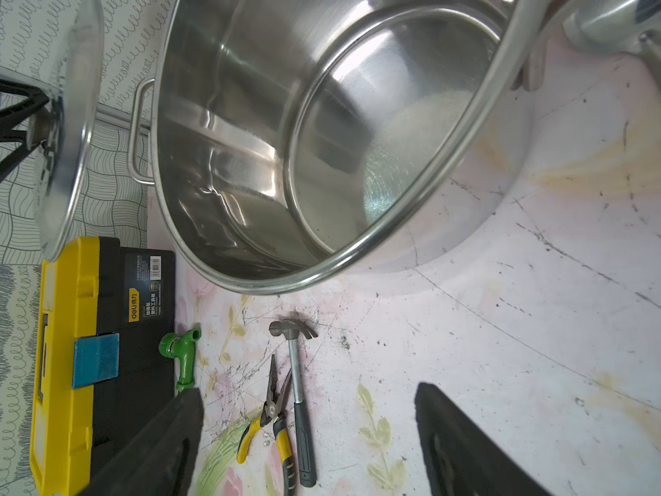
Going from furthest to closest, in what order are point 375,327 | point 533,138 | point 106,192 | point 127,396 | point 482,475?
1. point 106,192
2. point 127,396
3. point 375,327
4. point 533,138
5. point 482,475

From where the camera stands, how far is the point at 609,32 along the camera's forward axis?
0.610ft

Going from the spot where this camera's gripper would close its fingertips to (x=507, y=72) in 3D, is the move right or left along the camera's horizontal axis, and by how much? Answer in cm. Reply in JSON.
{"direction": "right", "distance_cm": 5.9}

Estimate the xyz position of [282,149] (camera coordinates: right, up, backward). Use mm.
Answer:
(-62, 116, -343)

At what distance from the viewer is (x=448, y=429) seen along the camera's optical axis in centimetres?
7.9

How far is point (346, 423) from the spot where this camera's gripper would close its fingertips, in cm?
23.8

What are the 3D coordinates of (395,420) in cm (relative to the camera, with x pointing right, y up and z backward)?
(5.9, -15.0, -26.9)

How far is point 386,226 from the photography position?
10.2cm

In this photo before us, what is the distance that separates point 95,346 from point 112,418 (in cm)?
11.2

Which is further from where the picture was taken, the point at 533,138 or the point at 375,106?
the point at 375,106

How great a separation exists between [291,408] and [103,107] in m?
0.732

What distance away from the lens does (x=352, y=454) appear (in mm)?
292

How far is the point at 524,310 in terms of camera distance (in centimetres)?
22.0

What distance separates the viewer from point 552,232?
21.3 centimetres

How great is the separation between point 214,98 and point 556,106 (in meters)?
0.282

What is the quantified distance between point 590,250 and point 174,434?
255 mm

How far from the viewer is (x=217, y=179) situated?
0.261 m

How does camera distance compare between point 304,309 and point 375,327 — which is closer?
point 375,327

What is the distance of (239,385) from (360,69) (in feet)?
1.362

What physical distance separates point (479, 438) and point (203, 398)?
48.9 centimetres

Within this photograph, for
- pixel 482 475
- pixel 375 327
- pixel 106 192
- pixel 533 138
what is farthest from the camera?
pixel 106 192

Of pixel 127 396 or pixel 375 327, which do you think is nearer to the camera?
pixel 375 327

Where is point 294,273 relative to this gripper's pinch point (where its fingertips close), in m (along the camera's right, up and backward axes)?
(-0.009, 0.038, -0.032)

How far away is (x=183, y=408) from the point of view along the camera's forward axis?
8.1 cm

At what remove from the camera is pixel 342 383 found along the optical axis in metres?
0.303

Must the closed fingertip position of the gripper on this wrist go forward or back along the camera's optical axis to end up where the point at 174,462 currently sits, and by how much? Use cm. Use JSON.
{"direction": "back", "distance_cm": 1.9}

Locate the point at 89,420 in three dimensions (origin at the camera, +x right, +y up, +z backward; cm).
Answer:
(-35.9, -24.0, -38.5)
